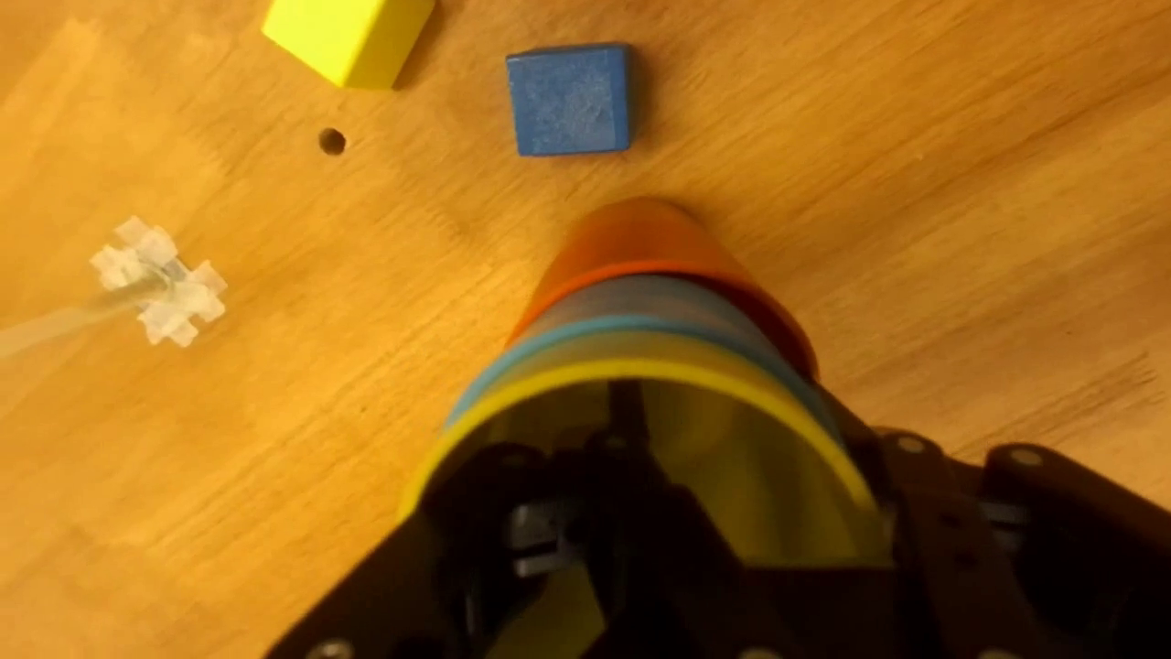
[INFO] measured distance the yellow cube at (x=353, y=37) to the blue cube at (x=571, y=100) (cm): 6.6
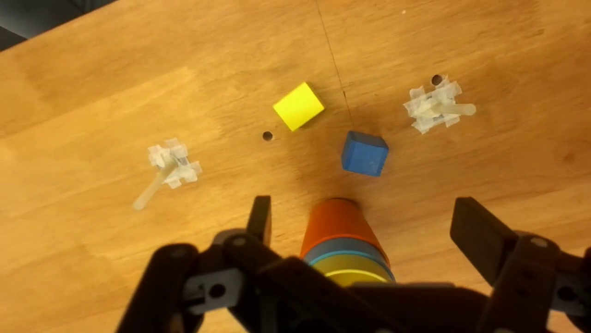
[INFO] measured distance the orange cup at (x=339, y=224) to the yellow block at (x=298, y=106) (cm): 10.4
